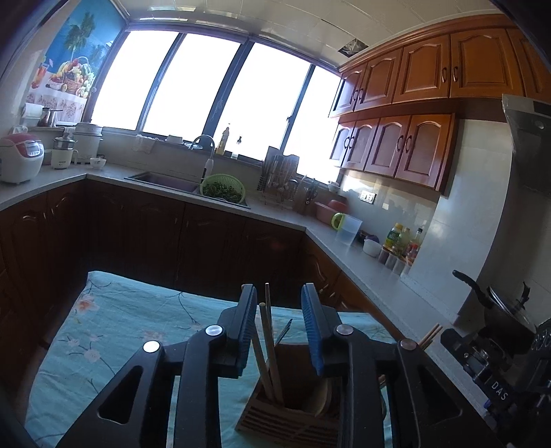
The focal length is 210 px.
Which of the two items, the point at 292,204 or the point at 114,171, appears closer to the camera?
the point at 114,171

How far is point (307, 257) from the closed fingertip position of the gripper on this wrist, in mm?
1071

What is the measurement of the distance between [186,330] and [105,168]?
151.0 centimetres

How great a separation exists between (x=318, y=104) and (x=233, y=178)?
46.59 inches

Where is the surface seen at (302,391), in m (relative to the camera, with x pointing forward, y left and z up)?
(0.191, -0.028, -0.173)

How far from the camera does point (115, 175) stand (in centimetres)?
104.3

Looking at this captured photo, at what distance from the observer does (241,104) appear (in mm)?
1610

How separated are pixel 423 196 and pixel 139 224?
167.6 cm

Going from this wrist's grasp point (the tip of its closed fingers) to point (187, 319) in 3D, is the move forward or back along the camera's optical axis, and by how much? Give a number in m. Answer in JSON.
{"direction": "forward", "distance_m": 0.246}

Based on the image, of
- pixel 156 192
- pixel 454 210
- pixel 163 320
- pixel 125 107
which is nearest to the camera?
pixel 163 320

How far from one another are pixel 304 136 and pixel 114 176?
1661mm

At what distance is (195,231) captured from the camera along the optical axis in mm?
1173

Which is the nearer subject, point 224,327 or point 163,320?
point 224,327

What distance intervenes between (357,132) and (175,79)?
1.653 meters

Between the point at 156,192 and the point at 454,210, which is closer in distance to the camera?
the point at 454,210

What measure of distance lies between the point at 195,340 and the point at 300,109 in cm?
212.5

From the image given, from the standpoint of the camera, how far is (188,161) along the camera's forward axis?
1.556 metres

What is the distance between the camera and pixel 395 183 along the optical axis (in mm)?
1273

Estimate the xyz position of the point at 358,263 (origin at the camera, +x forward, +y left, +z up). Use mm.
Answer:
(906, -363, -125)

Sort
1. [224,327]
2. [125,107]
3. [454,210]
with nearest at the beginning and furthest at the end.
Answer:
[224,327], [454,210], [125,107]

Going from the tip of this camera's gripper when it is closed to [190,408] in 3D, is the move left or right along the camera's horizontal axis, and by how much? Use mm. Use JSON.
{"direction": "left", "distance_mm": 24}

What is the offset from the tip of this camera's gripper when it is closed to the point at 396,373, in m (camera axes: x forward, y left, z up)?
(-0.074, -0.043, -0.015)

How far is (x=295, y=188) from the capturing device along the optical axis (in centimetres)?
186.0

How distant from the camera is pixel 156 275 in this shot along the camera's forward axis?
119.7 centimetres

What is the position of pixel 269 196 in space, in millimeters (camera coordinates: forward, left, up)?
(1817, 66, 333)

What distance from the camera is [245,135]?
1725 millimetres

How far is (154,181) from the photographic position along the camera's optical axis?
4.635ft
